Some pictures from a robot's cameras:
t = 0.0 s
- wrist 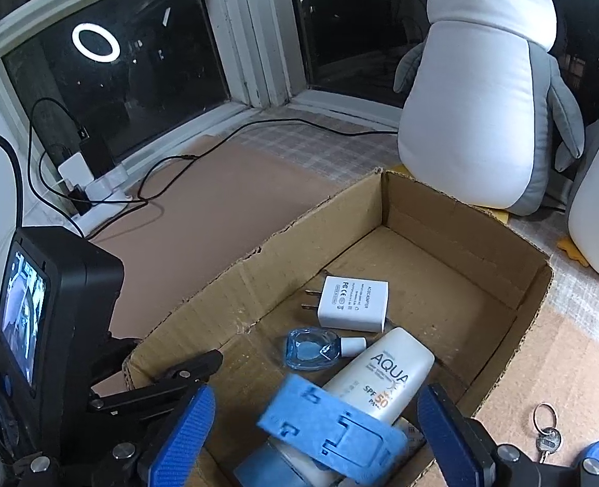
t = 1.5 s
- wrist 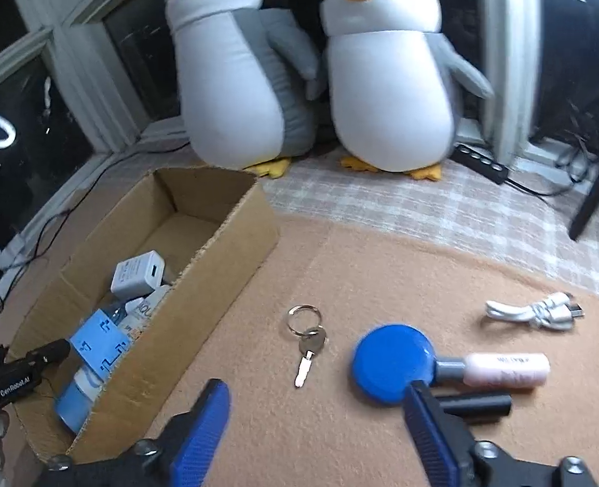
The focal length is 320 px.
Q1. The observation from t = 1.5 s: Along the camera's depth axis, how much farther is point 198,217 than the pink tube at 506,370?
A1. 19.1 centimeters

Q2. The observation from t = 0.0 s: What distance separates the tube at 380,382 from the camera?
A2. 17.4 centimeters

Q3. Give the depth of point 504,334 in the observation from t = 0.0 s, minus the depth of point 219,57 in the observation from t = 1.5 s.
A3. -8.6 centimeters

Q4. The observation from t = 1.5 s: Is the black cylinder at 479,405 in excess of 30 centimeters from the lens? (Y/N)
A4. N

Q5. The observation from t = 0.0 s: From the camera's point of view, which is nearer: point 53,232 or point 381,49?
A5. point 53,232

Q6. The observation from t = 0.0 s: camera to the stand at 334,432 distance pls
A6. 14.6 centimeters

